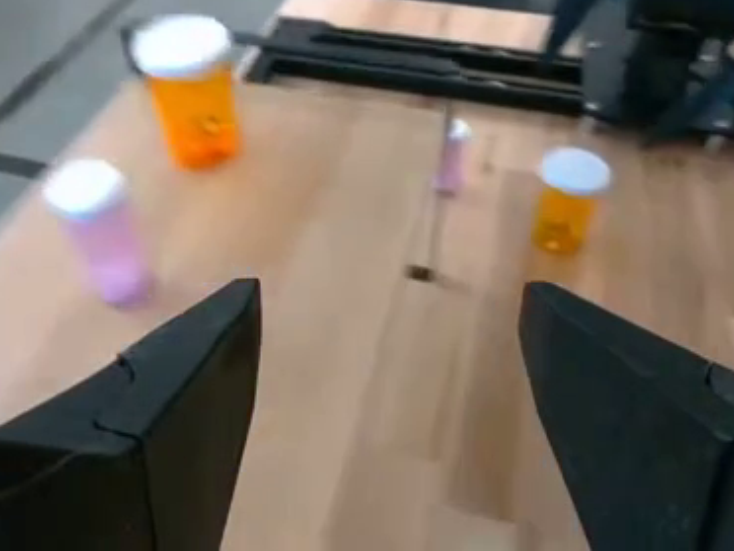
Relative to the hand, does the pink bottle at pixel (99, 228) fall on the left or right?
Left.

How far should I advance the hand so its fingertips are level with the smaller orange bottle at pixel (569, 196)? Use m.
About 0.320 m.

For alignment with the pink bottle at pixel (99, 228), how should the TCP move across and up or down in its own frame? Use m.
Left 0.104 m and down 0.037 m.

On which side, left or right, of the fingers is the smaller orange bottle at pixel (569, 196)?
Right.

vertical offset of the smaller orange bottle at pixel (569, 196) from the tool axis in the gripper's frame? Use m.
Down 0.092 m.

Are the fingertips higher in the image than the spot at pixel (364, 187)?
No.

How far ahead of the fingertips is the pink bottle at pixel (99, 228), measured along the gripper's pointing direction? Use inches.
About 5.0 in.

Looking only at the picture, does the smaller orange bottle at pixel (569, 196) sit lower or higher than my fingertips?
Higher.

